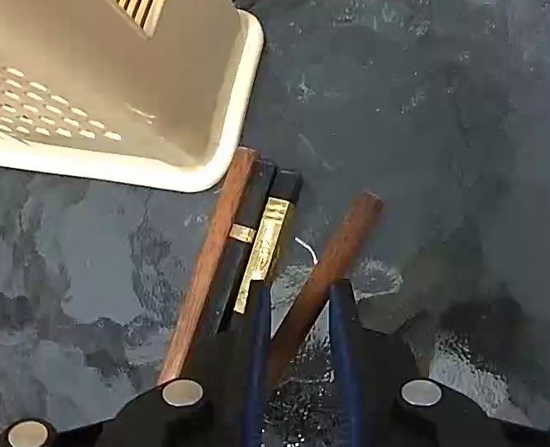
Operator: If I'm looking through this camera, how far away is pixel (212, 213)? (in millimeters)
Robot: 142 millimeters.
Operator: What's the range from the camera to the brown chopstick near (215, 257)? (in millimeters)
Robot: 136 millimeters.
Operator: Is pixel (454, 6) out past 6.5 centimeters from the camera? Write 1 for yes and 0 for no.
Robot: 1
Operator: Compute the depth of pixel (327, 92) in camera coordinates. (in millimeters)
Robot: 141 millimeters.
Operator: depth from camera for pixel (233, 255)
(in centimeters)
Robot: 13.5 centimeters.
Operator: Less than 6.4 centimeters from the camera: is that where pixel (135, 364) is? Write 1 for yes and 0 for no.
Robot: 0
